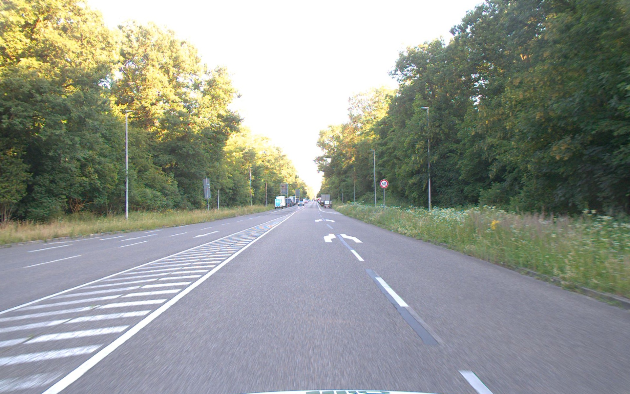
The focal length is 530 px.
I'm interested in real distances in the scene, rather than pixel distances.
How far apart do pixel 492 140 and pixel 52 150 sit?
1088 inches

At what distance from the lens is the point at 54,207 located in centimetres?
3471

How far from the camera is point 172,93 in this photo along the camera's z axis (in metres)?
58.6

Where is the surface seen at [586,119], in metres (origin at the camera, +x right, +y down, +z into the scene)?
(9.93, -2.65, 19.76)

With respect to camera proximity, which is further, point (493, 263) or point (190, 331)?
point (493, 263)

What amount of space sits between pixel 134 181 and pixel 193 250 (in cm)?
2936

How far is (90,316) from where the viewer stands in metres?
7.26

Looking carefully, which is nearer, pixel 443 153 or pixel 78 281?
pixel 78 281

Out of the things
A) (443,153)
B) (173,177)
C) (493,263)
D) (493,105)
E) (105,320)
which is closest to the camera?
(105,320)

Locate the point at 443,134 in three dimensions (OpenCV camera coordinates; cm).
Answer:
(991, -457, 4261)

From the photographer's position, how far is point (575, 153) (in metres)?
21.0

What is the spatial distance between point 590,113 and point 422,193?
24550 millimetres

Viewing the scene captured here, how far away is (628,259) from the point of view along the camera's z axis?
28.6ft

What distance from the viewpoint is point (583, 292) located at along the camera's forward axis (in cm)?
932

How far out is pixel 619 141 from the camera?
18.4m

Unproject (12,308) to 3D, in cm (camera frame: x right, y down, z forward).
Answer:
(-480, 170, 827)

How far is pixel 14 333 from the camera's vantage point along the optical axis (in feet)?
21.3

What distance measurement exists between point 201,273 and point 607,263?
805cm

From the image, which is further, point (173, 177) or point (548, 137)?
point (173, 177)

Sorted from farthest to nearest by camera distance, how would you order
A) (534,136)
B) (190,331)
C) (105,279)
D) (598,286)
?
(534,136) > (105,279) > (598,286) > (190,331)

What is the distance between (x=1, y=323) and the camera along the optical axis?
23.3 ft

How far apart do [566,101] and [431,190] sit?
2672 cm

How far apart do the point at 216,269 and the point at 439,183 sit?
32170 millimetres
